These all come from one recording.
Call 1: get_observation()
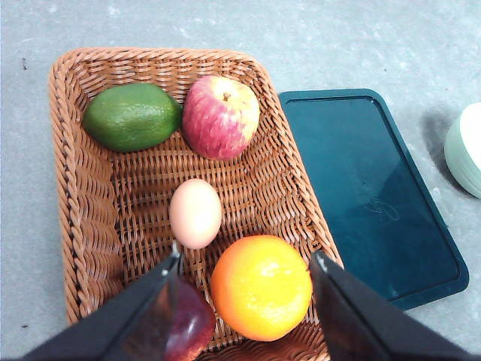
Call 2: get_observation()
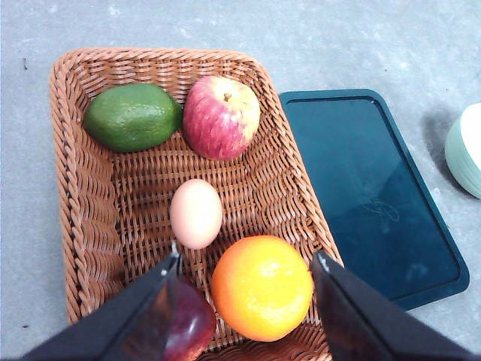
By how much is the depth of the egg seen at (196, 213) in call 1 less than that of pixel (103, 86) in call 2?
4.5 centimetres
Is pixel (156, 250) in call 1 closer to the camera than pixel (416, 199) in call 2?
Yes
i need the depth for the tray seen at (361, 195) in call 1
39.3 centimetres
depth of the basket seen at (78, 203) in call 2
24.3 centimetres
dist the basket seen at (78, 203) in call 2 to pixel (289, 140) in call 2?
18.7 centimetres
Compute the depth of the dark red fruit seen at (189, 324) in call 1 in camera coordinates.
22.4 centimetres
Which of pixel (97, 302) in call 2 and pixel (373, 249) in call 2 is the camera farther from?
Pixel (373, 249) in call 2
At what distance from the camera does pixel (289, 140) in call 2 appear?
32.5 centimetres
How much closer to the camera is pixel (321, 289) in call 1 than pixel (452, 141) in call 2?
34.2 centimetres
